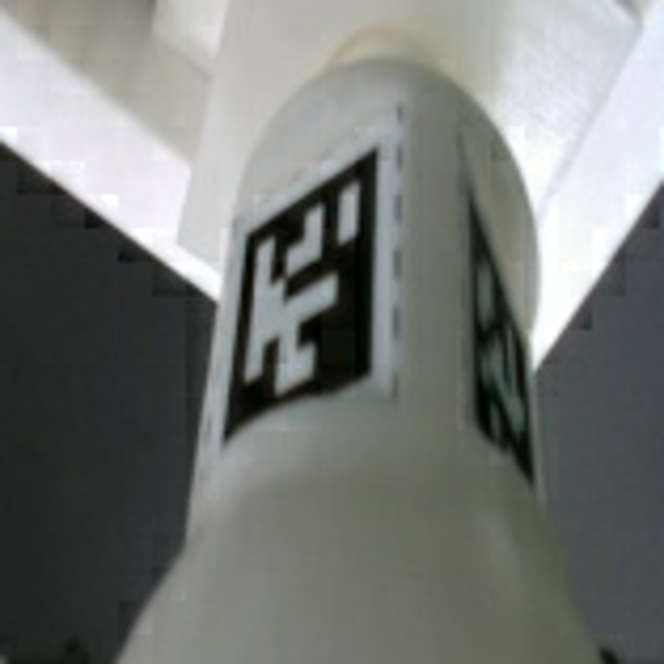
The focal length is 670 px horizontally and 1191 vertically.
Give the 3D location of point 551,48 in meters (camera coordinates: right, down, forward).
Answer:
(0.033, -0.024, 0.103)

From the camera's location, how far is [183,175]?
156 mm

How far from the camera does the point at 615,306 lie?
206 mm

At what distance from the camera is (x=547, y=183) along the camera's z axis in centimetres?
11.3

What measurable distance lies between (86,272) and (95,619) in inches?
4.77

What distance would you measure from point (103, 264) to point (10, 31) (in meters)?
0.071

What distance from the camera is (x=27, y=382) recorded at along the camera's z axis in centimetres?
23.5

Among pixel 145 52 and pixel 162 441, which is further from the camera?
pixel 162 441

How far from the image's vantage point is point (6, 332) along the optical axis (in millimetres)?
226

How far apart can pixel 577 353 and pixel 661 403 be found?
31 mm

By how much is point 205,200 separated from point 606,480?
17.0 centimetres

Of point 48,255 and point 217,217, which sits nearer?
point 217,217

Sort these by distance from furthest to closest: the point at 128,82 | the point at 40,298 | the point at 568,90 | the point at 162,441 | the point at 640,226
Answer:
the point at 162,441 → the point at 40,298 → the point at 640,226 → the point at 128,82 → the point at 568,90

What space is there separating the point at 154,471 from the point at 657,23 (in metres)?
0.186

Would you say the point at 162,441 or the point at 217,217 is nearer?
the point at 217,217

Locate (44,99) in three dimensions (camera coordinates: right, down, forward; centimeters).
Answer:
(-6.6, -3.0, 15.0)

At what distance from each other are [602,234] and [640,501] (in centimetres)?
10.5

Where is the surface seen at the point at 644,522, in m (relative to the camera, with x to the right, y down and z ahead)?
(0.111, 0.038, 0.244)

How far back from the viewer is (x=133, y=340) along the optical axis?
22.3 centimetres

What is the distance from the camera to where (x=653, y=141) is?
0.481 feet

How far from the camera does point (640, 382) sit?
21.7 cm

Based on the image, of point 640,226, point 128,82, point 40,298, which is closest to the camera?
point 128,82

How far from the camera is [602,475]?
0.236 meters
